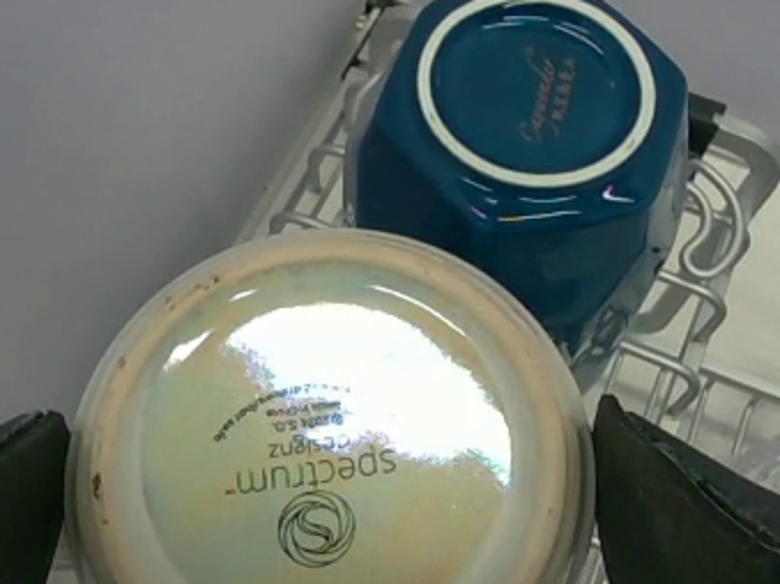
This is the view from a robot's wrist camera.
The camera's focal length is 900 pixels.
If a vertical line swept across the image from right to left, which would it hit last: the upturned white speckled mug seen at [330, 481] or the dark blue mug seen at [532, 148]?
the upturned white speckled mug
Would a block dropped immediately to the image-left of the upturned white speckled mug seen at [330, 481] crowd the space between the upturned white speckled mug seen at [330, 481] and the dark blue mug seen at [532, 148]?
no
